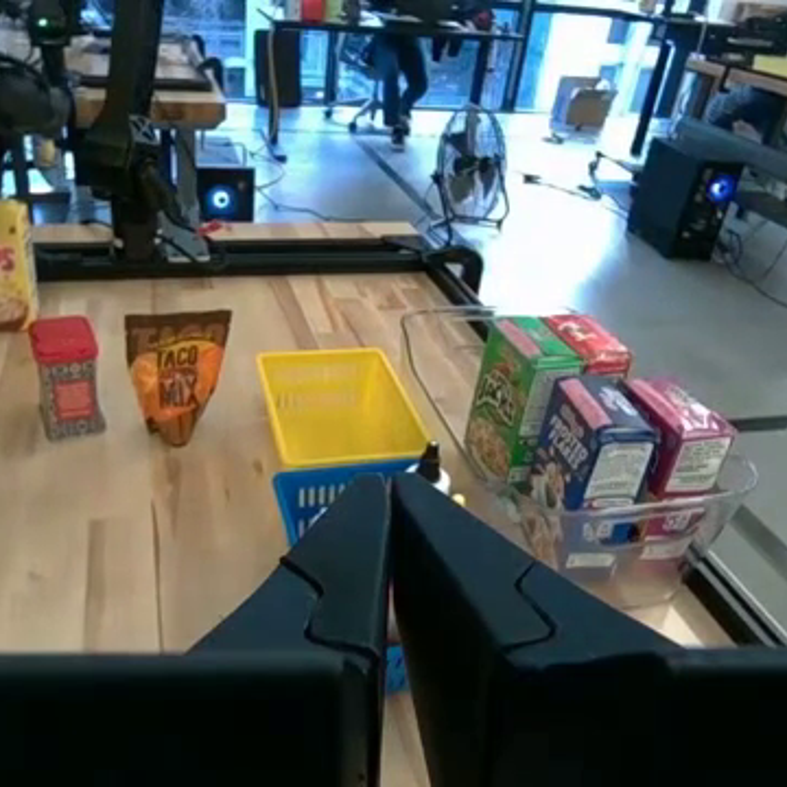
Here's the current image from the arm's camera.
If air were blown at the taco mix packet at (175,342) from the photo's middle outward, which way would the taco mix packet at (175,342) be pushed, left or right?
(A) right (B) left
-> B
Suppose a half-photo thumbnail must include the green carton at (530,359). Which half, left or right, should it show?
(A) left (B) right
-> B
To get the green carton at (530,359) more centred, should the arm rotate the camera a bit right?
(A) no (B) yes
-> B
